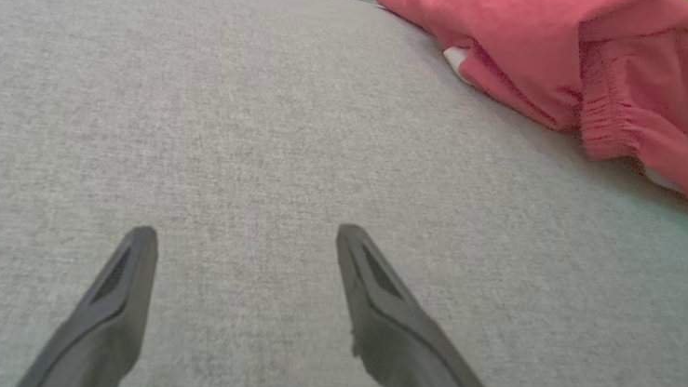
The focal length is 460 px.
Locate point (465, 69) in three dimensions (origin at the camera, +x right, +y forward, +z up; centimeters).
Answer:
(6.7, 27.9, 7.0)

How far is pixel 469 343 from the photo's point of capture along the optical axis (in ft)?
0.493

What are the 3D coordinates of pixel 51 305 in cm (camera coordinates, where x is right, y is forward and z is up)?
(-7.3, 10.2, -2.9)

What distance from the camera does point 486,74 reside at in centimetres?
27.6

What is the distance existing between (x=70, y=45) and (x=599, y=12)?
0.236 metres

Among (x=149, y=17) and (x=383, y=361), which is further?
(x=149, y=17)

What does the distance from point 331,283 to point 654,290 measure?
144 mm

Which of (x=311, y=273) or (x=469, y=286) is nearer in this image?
(x=311, y=273)

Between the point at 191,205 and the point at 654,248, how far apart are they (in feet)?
0.678

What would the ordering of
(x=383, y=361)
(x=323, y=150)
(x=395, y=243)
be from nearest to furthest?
1. (x=383, y=361)
2. (x=395, y=243)
3. (x=323, y=150)

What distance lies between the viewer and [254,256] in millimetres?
138

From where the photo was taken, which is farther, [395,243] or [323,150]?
[323,150]

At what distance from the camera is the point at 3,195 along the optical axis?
11.5 centimetres

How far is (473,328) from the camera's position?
155 millimetres

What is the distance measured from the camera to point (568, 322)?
0.576 ft

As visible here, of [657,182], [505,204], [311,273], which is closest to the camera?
[311,273]

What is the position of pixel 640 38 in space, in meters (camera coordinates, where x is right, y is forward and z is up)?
(0.134, 0.238, 0.071)

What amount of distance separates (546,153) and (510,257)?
0.301ft

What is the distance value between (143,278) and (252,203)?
0.070m

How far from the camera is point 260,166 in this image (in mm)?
166

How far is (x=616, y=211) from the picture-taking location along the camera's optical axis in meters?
0.240

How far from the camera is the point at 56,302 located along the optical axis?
0.103 m

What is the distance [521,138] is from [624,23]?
65mm
